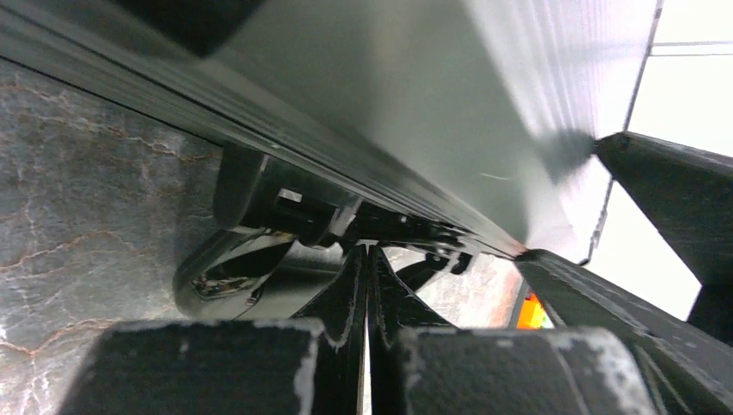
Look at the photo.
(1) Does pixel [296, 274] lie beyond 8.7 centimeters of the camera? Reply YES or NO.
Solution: YES
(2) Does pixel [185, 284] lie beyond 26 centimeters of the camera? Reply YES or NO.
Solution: NO
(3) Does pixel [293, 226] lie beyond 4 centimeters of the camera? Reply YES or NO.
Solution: YES
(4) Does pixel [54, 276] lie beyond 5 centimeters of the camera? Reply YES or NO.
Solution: YES
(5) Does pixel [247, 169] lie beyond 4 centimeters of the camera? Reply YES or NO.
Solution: YES
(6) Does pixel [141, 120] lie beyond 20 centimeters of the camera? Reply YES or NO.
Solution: NO
